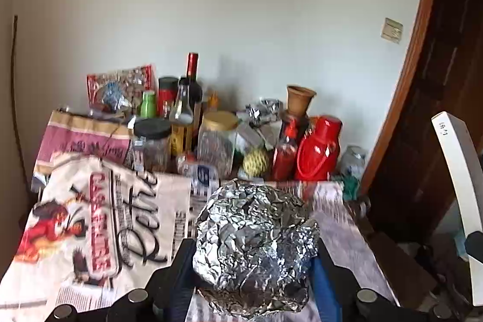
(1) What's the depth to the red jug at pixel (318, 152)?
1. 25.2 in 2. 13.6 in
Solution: 1
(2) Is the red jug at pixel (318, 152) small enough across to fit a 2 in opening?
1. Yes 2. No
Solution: 2
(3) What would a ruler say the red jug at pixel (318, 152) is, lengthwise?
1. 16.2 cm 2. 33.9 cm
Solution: 1
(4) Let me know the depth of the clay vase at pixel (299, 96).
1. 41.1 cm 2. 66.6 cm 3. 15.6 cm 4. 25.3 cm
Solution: 2
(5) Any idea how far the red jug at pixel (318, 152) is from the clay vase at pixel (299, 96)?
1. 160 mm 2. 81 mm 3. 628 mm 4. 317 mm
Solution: 1
